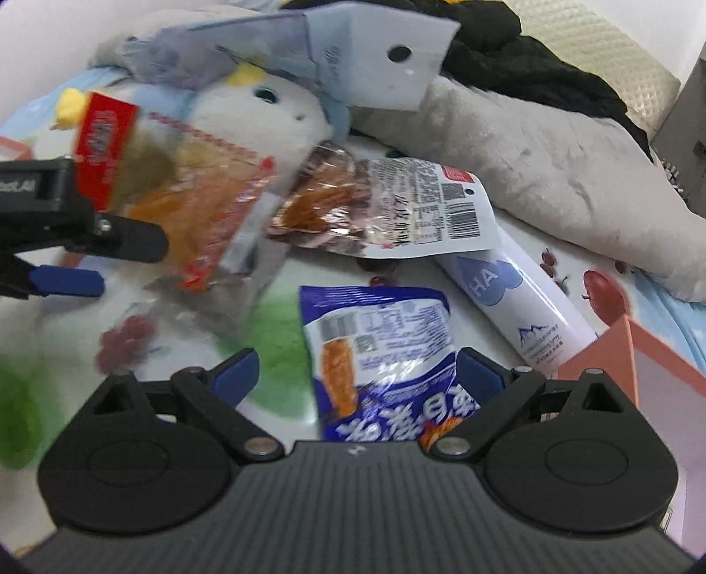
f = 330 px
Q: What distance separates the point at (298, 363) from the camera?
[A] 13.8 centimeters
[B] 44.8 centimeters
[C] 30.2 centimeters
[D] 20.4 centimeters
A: [D]
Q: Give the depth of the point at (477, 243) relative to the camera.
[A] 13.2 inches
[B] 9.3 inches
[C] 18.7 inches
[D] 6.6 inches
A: [B]
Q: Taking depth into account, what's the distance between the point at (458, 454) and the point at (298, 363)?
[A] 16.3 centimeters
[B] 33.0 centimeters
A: [A]
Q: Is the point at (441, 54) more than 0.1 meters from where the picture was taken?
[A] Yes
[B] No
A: [A]
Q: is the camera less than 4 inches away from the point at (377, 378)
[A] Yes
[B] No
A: [B]
